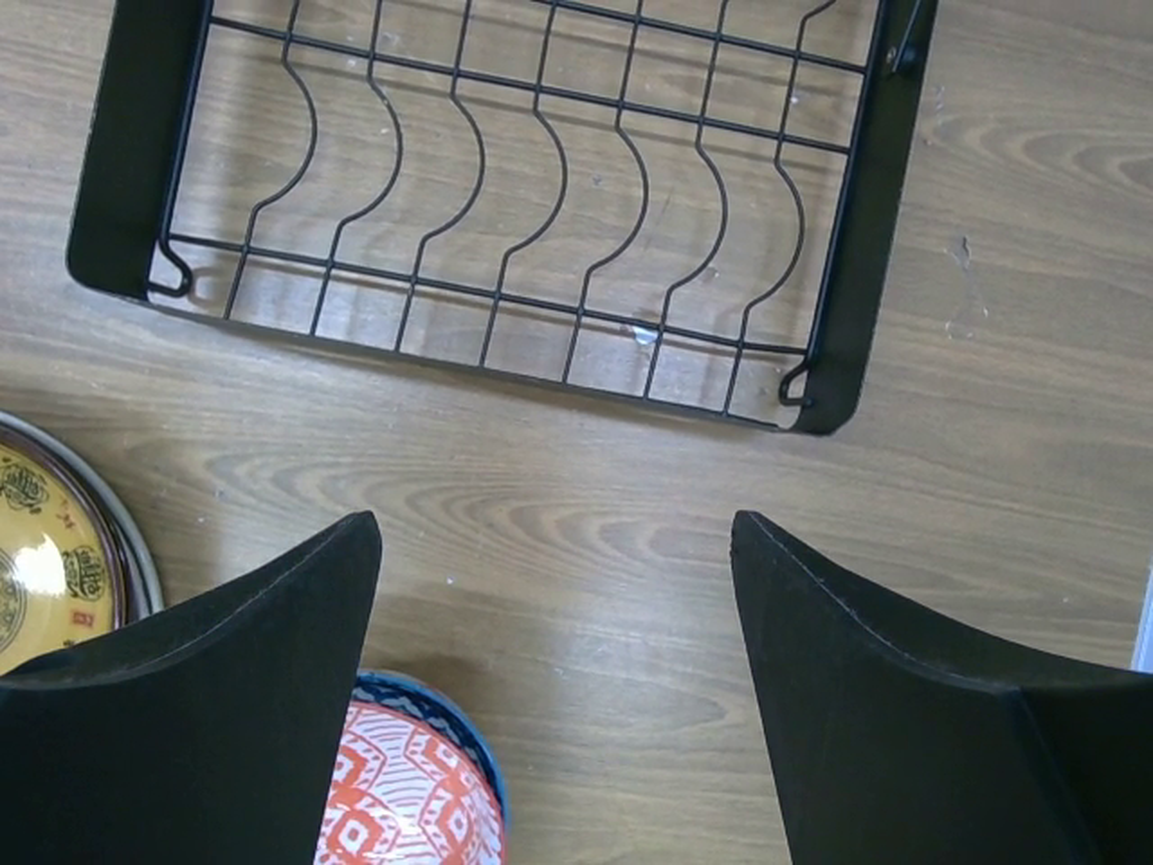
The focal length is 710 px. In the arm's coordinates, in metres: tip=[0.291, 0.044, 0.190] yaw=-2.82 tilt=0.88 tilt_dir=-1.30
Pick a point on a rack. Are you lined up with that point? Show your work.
Rack: pixel (635, 199)
Going straight down, the gripper lands at: (546, 482)
Gap right in the picture ≈ 0.042 m
Gap up in the picture ≈ 0.129 m
Picture right, in the arm's axes = (cos(yaw), sin(yaw)) = (cos(-2.82), sin(-2.82)) = (-0.949, -0.316)
Picture up, in the arm's axes = (-sin(yaw), cos(yaw)) = (0.316, -0.949)
Move = gap right × picture right + gap up × picture up = 0.042 × (-0.949, -0.316) + 0.129 × (0.316, -0.949) = (0.001, -0.136) m
New position = tip + move = (0.291, 0.044) + (0.001, -0.136) = (0.292, -0.092) m
Distance to move = √(0.001² + (-0.136)²) = 0.136 m
Lined up (within 0.02 m)? 0.136 ≥ 0.02, so no
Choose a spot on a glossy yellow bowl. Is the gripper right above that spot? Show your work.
Glossy yellow bowl: pixel (62, 557)
Going straight down, the gripper lands at: (546, 482)
Gap right in the picture ≈ -0.195 m
Gap up in the picture ≈ -0.026 m
Picture right, in the arm's axes = (cos(yaw), sin(yaw)) = (cos(-2.82), sin(-2.82)) = (-0.949, -0.316)
Picture up, in the arm's axes = (-sin(yaw), cos(yaw)) = (0.316, -0.949)
Move = gap right × picture right + gap up × picture up = -0.195 × (-0.949, -0.316) + (-0.026) × (0.316, -0.949) = (0.177, 0.086) m
New position = tip + move = (0.291, 0.044) + (0.177, 0.086) = (0.468, 0.130) m
Distance to move = √(0.177² + 0.086²) = 0.197 m
Lined up (within 0.02 m)? 0.197 ≥ 0.02, so no
